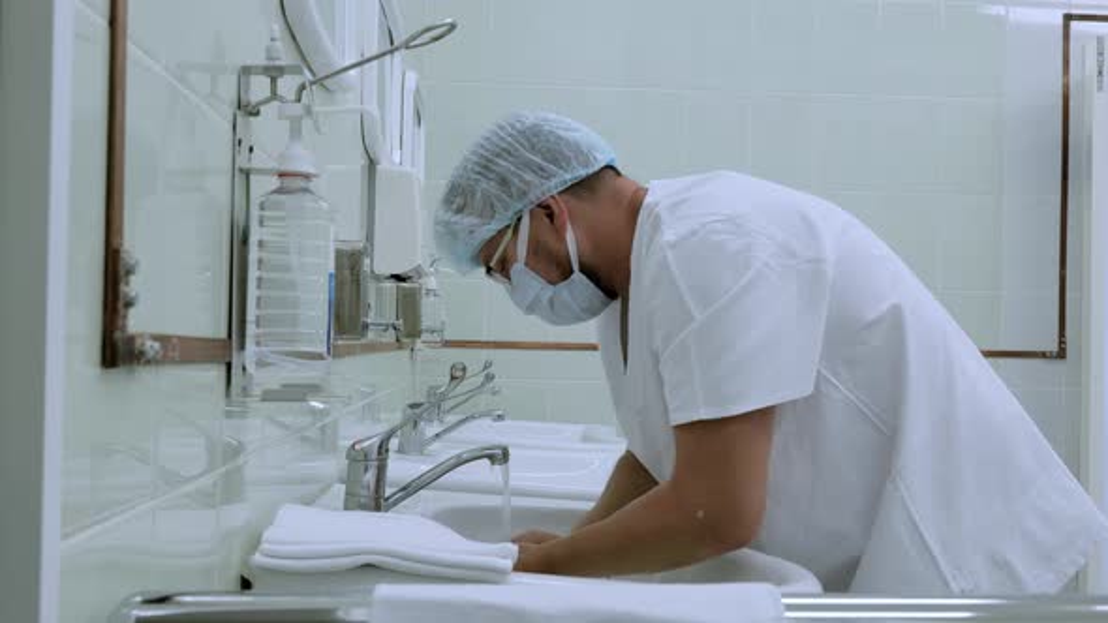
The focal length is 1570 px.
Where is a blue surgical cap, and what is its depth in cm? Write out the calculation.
Position in the image: (513, 179)
Edge pixels: (436, 237), (584, 126)
Apparent span = √((584 − 436)² + (237 − 126)²) = 185 px
True span ≈ 23.1 cm
Distance from the camera = focal length × true span ÷ apparent span = 1570 × 23.1 ÷ 185 = 196.0 cm
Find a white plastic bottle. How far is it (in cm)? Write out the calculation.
Position in the image: (293, 274)
Edge pixels: (293, 106), (293, 383)
Apparent span = 383 − 106 = 277 px
True span ≈ 28.8 cm
Distance from the camera = focal length × true span ÷ apparent span = 1570 × 28.8 ÷ 277 = 163.2 cm
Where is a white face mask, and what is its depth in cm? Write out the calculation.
Position in the image: (554, 295)
Edge pixels: (517, 252), (590, 319)
Apparent span = √((590 − 517)² + (319 − 252)²) = 99 px
True span ≈ 12.8 cm
Distance from the camera = focal length × true span ÷ apparent span = 1570 × 12.8 ÷ 99 = 203.0 cm
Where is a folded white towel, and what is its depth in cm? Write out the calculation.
Position in the image: (378, 545)
Edge pixels: (261, 535), (515, 558)
Apparent span = √((515 − 261)² + (558 − 535)²) = 255 px
True span ≈ 24.9 cm
Distance from the camera = focal length × true span ÷ apparent span = 1570 × 24.9 ÷ 255 = 153.3 cm
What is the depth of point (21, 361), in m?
1.171
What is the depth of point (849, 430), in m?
1.807
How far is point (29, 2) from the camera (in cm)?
117.0
